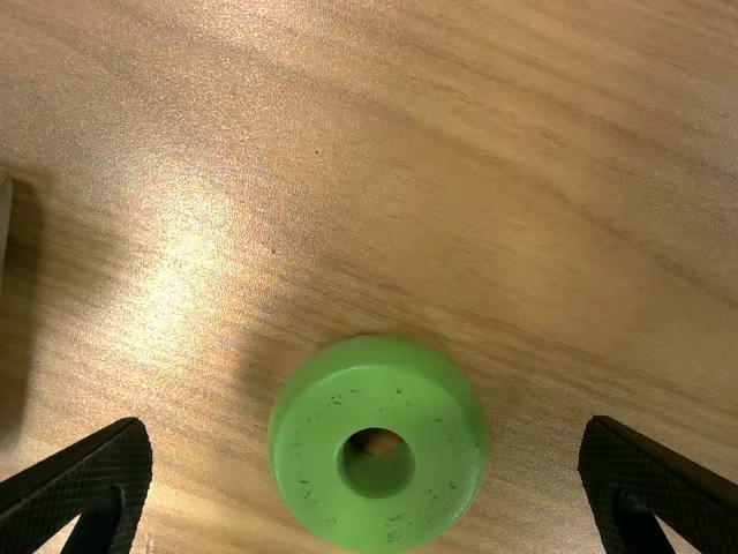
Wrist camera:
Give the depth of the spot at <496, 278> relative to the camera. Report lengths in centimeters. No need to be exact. I'd say 11cm.
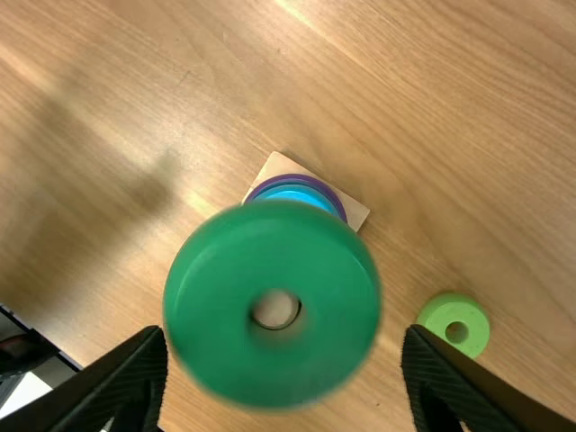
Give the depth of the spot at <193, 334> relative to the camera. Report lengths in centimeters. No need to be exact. I'd say 9cm.
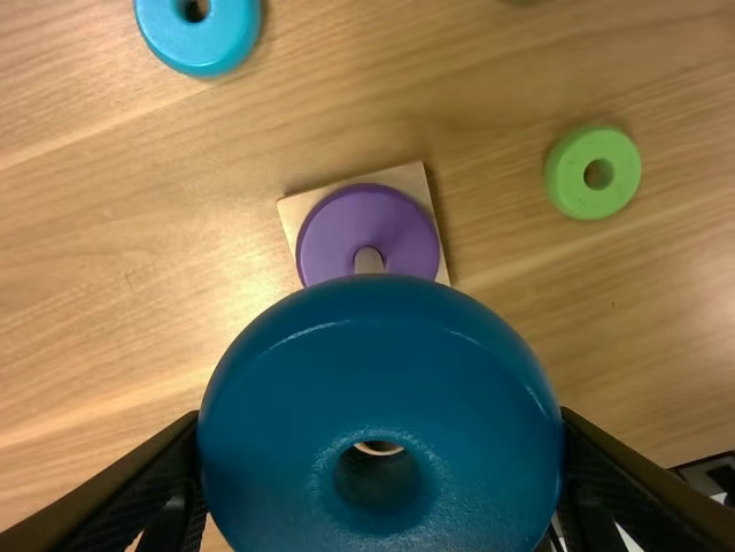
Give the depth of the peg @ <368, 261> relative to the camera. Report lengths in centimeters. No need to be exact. I'd say 23cm.
